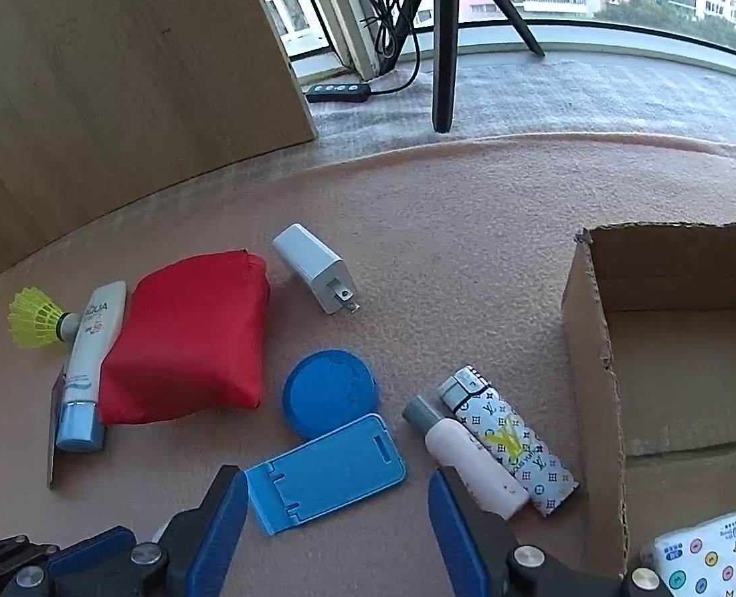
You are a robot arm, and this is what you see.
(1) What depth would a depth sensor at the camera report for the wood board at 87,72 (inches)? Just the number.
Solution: 11.1
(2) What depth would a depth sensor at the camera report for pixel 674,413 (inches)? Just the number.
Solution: 6.3
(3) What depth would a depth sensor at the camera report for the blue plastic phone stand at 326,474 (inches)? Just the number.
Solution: 7.2
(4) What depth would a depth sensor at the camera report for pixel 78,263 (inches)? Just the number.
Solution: 14.7
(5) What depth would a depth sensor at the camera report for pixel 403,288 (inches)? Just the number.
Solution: 9.6
